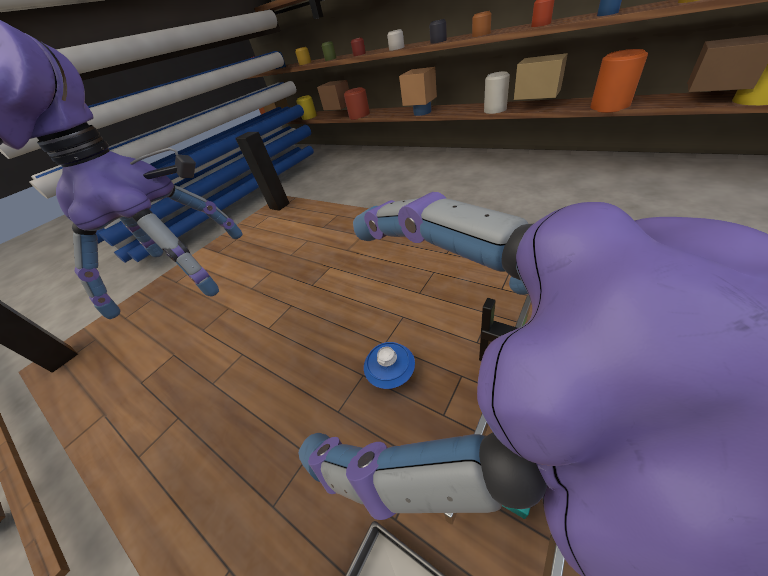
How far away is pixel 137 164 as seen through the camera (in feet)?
1.295

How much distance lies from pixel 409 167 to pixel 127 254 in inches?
105.86

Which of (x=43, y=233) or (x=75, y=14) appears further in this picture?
(x=43, y=233)

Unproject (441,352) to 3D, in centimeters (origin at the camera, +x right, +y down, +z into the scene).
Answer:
(11.2, 12.6, 58.0)

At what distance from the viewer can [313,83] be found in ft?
12.217

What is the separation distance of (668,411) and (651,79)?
10.774 ft

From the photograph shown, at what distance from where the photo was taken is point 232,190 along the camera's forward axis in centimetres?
296.5

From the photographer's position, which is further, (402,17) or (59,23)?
(402,17)

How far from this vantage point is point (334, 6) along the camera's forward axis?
118.72 inches

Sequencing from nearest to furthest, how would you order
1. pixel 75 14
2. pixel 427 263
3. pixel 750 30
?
pixel 427 263, pixel 750 30, pixel 75 14

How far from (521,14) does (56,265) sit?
4.835 meters

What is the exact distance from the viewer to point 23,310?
2.478 m

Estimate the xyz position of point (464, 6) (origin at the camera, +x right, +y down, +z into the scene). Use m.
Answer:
(0.675, -2.361, 2.491)

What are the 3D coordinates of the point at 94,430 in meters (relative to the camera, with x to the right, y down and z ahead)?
(-0.580, 0.285, 0.595)

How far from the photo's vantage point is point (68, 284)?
8.730 ft

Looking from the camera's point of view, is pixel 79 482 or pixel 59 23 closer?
pixel 79 482

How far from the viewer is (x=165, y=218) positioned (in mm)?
2757

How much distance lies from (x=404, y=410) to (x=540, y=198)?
2.311 meters

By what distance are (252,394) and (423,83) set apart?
281.2 cm

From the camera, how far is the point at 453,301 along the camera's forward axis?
2.194 ft

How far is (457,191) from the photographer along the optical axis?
2602mm

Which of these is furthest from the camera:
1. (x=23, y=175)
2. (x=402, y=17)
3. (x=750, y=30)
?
(x=23, y=175)

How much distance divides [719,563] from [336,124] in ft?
14.878
